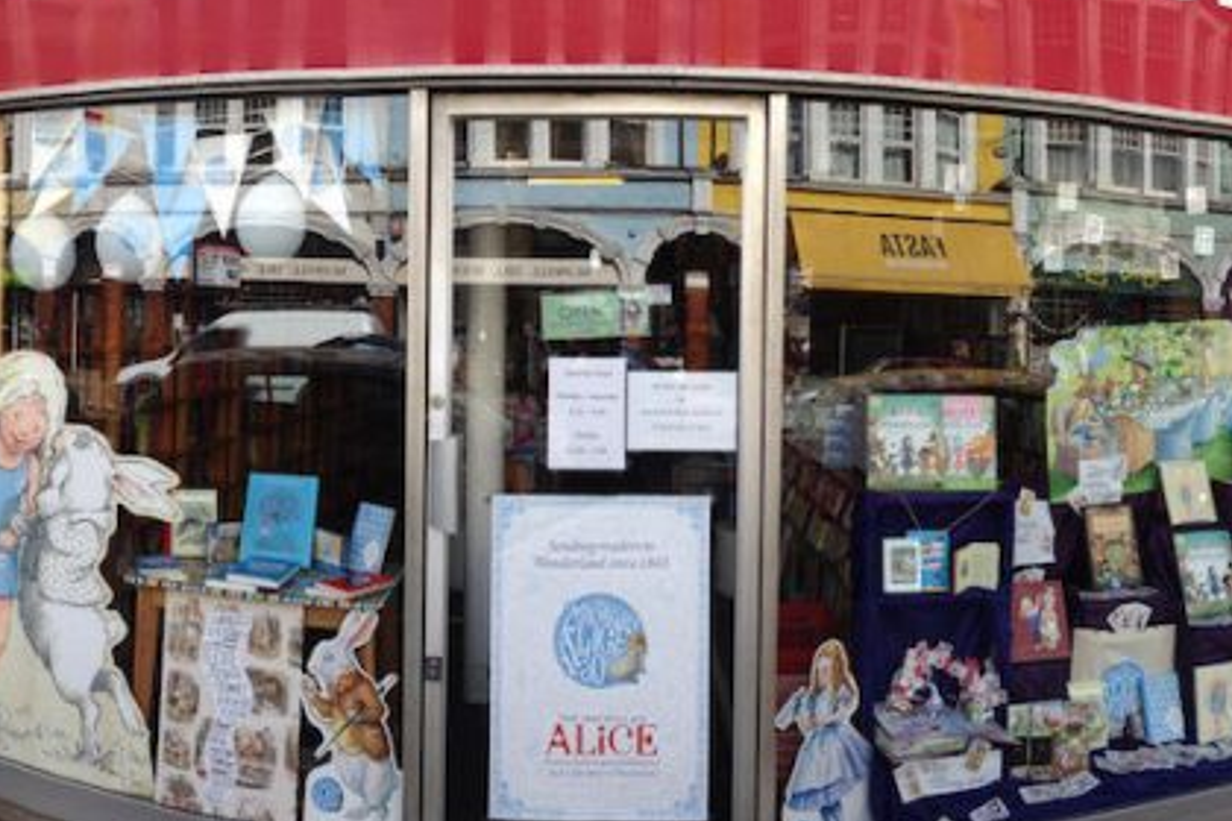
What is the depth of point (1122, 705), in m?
3.928
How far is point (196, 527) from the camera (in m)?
3.832
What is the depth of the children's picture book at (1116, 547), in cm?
395.9
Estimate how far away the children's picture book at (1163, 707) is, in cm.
395.9
